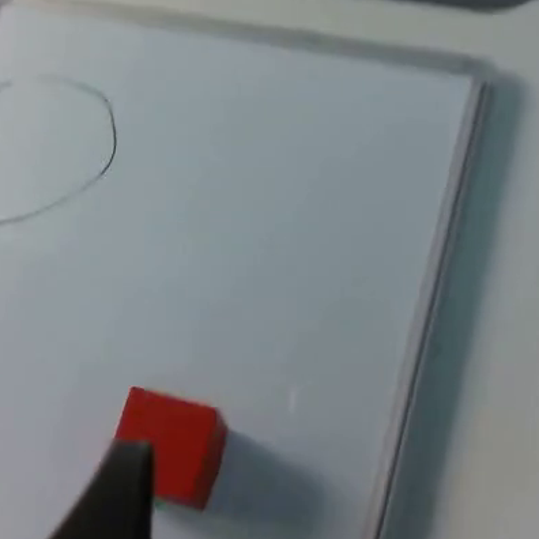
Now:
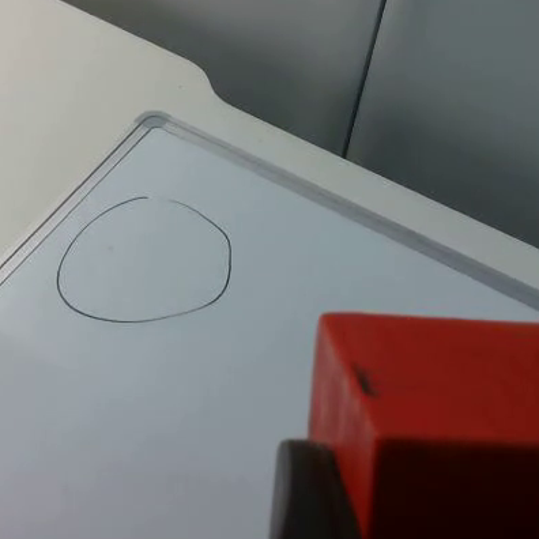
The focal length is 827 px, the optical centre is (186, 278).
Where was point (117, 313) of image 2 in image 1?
[8, 214]
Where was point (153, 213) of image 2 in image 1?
[22, 96]
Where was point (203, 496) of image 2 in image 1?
[132, 371]
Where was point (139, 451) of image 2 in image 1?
[59, 346]
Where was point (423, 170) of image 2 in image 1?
out of view
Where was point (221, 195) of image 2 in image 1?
[88, 55]
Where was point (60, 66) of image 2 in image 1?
out of view
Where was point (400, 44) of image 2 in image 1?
out of view
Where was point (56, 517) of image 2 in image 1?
out of view
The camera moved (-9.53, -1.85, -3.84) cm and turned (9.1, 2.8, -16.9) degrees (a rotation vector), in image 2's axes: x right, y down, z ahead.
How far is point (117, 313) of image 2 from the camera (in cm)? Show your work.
Match in image 1: (8, 214)
Lens distortion: small
With the camera's turn undone = (8, 214) rotated by (-9.1, -2.8, 16.9) degrees = (-26, 288)
Shift in x = -26 - 117 = -143 px
Pixels from centre = -26 - 186 = -212 px
Depth = (focal length * move right - pixels from centre * move ahead) / shift = (827 * (-9.53) - (-212) * (-3.84)) / (-143) = (-7881.31 - 814.08) / (-143) = -8695.39 / (-143) = 60.8 cm
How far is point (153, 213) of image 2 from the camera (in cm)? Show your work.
Match in image 1: (22, 96)
Lens distortion: small
With the camera's turn undone = (22, 96) rotated by (-9.1, -2.8, 16.9) degrees = (25, 183)
Shift in x = 25 - 153 = -128 px
Pixels from centre = 25 - 186 = -161 px
Depth = (focal length * move right - pixels from centre * move ahead) / shift = (827 * (-9.53) - (-161) * (-3.84)) / (-128) = (-7881.31 - 618.24) / (-128) = -8499.55 / (-128) = 66.4 cm
